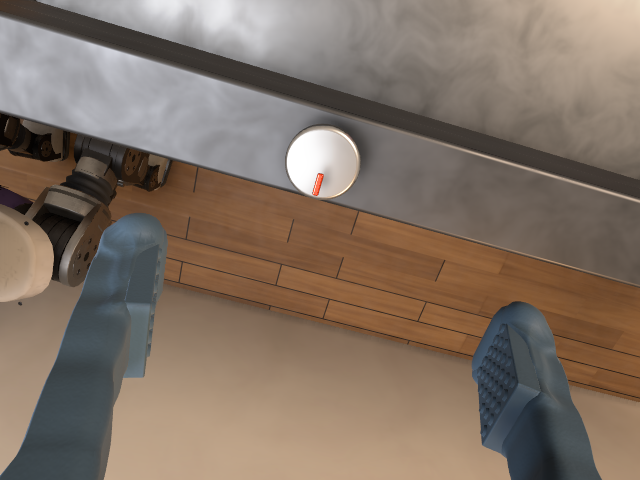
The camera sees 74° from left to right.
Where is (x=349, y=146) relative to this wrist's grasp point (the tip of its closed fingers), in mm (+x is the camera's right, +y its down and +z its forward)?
(20, -89, 191)

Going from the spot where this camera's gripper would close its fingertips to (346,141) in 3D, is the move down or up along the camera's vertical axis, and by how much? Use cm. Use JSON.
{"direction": "up", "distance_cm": 9.3}

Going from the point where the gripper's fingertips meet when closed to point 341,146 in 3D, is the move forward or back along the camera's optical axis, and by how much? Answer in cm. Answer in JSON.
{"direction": "forward", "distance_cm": 19.1}

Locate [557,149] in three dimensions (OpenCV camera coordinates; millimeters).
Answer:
(318, -121, 568)

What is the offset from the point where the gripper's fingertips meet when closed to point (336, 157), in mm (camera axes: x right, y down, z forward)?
(10, -82, 195)

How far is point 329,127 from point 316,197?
0.184 ft

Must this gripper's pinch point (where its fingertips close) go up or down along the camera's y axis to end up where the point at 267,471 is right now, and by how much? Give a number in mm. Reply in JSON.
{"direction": "down", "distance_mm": 530}

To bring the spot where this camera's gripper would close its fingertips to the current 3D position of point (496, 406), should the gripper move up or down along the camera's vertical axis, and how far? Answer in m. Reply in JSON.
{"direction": "down", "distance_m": 0.024}

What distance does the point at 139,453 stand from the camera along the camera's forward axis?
37.73 inches

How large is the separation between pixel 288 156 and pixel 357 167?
0.054 meters

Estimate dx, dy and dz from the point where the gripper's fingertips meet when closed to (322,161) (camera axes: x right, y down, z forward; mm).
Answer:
(-1, -79, 196)

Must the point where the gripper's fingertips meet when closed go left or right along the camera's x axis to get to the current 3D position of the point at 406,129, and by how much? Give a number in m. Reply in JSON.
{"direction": "right", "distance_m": 0.069}

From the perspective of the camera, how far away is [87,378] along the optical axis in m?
0.073

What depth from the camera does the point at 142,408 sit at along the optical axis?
106.6cm

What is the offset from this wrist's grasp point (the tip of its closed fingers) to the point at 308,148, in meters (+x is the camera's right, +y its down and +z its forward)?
(-0.012, -0.088, 0.192)

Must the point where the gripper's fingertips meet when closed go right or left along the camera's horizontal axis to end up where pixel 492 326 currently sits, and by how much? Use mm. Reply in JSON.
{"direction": "right", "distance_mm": 50}

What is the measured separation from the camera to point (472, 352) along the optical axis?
1651 mm

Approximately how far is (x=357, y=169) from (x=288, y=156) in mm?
55

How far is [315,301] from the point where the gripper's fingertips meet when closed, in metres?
1.460

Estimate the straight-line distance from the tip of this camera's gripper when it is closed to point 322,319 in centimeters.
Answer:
150.3
